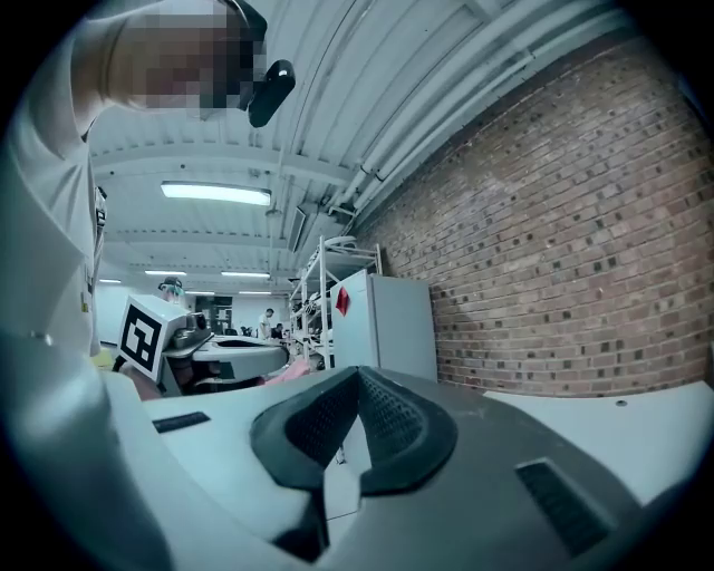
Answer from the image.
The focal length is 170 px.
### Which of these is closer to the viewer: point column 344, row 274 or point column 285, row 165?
point column 285, row 165

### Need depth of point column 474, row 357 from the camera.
around 88 centimetres

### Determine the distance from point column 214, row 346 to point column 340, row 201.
around 192 centimetres

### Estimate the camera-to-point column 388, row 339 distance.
around 89 centimetres

